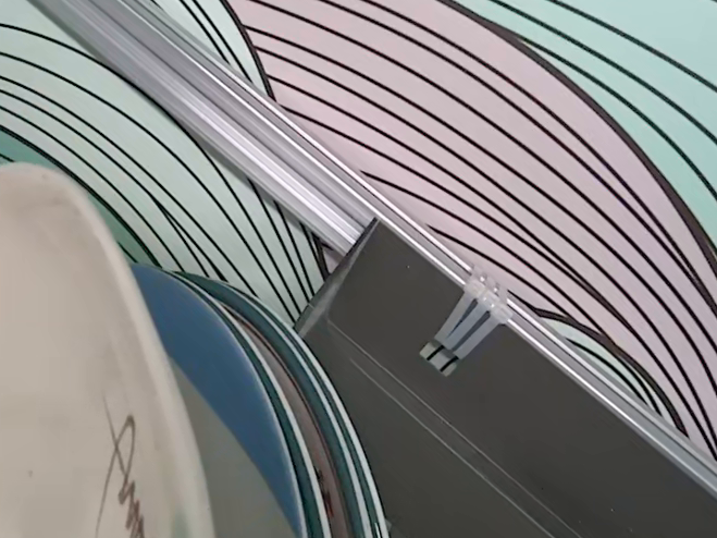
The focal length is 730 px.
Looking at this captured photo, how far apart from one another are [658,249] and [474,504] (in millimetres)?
179

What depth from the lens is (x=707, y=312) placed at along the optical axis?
383mm

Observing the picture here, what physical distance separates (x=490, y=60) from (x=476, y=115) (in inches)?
1.00

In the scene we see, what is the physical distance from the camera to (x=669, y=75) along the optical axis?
352 mm

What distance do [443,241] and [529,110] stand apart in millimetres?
73

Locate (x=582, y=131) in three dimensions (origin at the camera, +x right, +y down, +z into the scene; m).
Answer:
(0.100, -0.062, 0.366)

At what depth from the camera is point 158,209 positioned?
0.42 meters

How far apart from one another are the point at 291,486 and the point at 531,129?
0.24m

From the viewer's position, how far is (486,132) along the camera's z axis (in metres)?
0.37

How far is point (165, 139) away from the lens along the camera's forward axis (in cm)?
40.7

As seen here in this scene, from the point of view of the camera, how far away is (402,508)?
10.20 inches

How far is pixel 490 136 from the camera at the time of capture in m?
0.38

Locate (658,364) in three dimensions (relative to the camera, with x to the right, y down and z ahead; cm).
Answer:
(13.8, 4.0, 39.6)

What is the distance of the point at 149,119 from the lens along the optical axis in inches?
15.91

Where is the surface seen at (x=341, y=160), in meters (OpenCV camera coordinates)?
(-0.011, -0.052, 0.376)

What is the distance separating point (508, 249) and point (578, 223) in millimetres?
33

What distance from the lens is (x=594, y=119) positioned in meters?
0.36

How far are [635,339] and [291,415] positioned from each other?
244 mm
